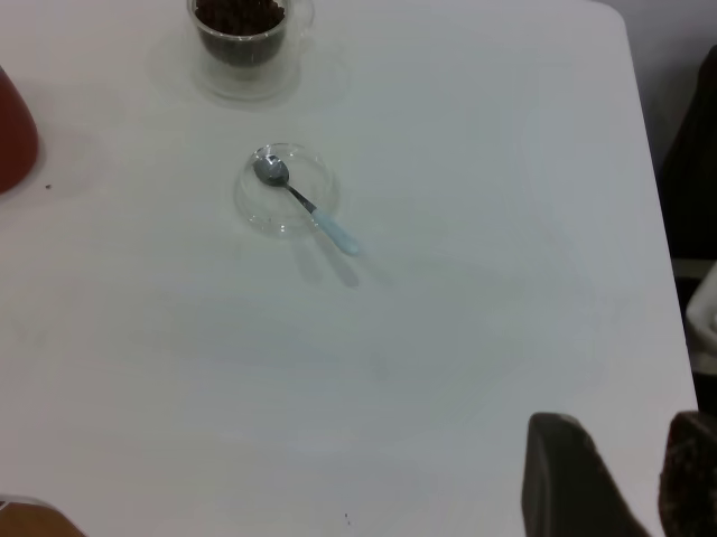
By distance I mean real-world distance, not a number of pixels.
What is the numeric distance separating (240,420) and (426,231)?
215mm

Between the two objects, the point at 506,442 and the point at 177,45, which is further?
the point at 177,45

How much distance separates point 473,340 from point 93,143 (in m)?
0.356

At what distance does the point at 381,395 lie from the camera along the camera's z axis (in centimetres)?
48.7

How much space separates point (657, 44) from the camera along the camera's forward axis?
2.884ft

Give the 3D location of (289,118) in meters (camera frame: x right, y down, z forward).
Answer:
(-0.056, -0.142, 0.614)

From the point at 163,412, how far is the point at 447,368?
0.669 ft

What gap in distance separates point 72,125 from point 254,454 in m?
0.331

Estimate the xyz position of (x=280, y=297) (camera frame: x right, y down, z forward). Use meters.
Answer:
(-0.055, 0.017, 0.522)

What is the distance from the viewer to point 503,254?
1.829ft

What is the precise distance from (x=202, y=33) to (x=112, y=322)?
9.80 inches

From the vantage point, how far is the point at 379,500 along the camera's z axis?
1.478 feet

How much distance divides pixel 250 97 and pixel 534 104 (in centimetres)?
26.6

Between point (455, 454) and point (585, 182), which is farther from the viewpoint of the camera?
point (585, 182)

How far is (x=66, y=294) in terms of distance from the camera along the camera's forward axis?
50.8 centimetres

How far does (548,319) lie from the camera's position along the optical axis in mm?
530

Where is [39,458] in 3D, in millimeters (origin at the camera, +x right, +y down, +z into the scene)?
(-203, 119, 447)

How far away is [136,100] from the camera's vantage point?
0.610m

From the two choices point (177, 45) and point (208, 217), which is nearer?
point (208, 217)

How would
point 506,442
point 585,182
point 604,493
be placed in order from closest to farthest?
point 604,493
point 506,442
point 585,182

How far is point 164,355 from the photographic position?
49.0 cm

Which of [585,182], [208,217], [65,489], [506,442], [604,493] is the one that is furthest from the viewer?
[585,182]

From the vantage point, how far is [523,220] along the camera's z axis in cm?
57.6
